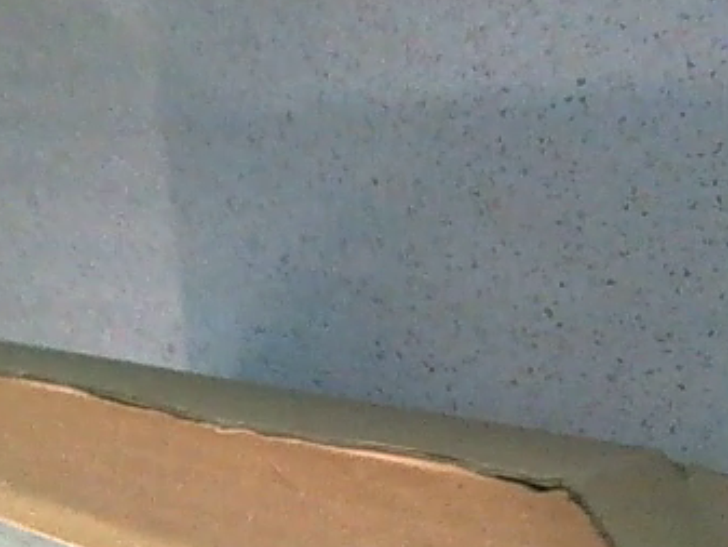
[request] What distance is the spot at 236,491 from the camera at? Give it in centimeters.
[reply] 19.9 cm
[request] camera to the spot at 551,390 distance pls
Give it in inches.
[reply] 13.2 in
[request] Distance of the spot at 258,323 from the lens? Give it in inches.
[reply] 17.3 in
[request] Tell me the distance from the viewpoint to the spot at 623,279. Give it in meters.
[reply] 0.332 m
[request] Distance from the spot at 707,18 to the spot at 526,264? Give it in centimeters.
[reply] 12.6 cm
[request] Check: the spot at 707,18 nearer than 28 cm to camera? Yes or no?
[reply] no
